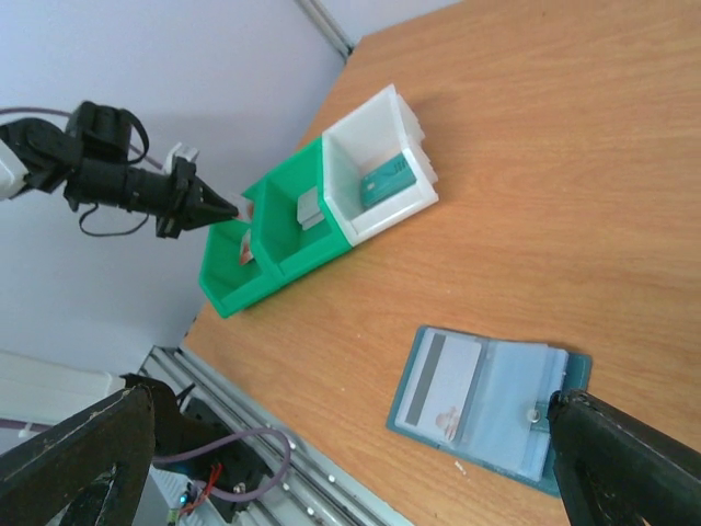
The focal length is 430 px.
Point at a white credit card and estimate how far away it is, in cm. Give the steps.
Pixel: (434, 399)
Opposite edges: (422, 435), (455, 333)
Span in the image = √((455 - 422)² + (435 - 333)²) = 107 px
Real span ≈ 9.4 cm
Depth = focal length · real span / span in the image = 430 · 9.4 / 107 = 37.8 cm
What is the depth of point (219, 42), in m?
0.768
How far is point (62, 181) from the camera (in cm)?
48.4
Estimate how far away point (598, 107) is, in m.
0.429
